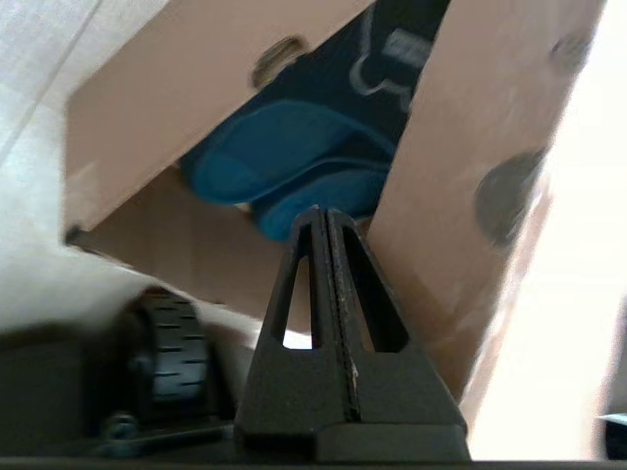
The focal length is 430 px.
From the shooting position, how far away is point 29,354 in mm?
452

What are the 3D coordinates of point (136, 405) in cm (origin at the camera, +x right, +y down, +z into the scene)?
(-19.1, 18.3, 44.1)

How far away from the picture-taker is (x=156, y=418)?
0.43 m

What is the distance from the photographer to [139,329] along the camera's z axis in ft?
1.50

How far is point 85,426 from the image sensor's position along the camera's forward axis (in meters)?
0.42

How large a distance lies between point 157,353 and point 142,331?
41mm

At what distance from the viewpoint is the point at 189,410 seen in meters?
0.46

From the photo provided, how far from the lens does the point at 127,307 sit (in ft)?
1.65

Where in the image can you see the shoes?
[293,163]

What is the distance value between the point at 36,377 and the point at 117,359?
84mm

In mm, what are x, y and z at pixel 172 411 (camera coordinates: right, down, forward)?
(-153, 191, 445)

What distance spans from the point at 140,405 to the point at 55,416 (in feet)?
0.28

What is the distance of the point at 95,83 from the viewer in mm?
294

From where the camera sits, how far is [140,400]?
43.6 cm
